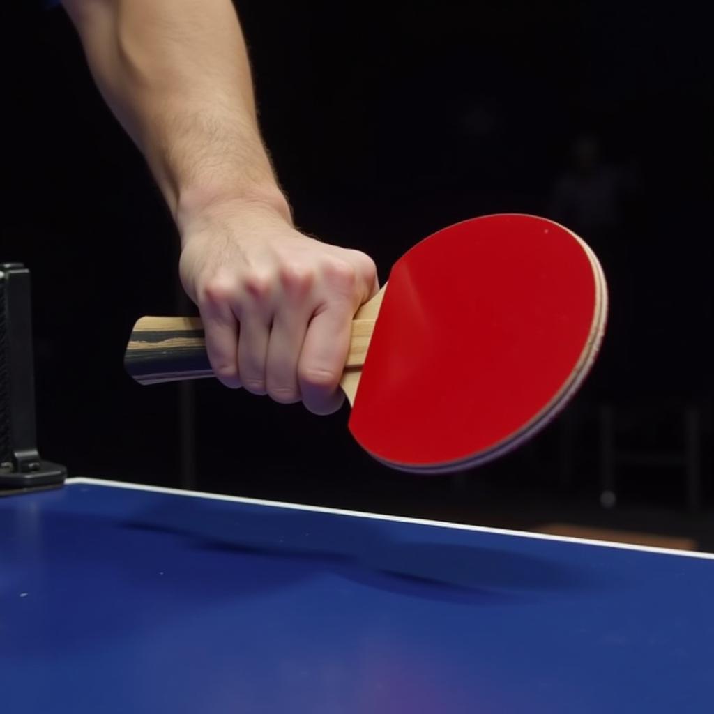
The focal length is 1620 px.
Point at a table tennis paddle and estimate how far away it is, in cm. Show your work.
Location: (446, 343)
Opposite edges: (136, 378), (603, 314)
Span in the image = sqrt((603 - 136)**2 + (378 - 314)**2) = 471 px
Actual span ~ 24.5 cm
Depth = focal length * actual span / span in the image = 1620 * 24.5 / 471 = 84.3 cm
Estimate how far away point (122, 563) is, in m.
0.919
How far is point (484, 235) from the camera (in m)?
0.865
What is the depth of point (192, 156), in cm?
101.8
